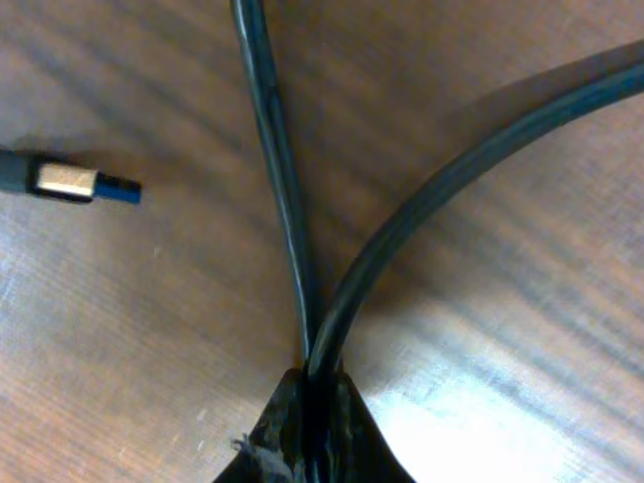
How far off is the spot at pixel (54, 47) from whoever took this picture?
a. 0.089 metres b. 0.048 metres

a.

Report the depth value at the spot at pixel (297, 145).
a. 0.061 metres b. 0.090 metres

b.

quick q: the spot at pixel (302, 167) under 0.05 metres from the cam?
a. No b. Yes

a.

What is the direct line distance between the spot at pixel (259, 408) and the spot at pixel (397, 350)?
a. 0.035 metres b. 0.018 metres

a.

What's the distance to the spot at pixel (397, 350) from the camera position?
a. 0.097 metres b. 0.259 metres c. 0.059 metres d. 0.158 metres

a.

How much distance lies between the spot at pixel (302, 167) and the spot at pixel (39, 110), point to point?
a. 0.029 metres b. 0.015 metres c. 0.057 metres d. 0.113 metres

c.

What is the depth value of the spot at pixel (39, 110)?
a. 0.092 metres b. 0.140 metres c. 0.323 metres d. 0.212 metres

a.

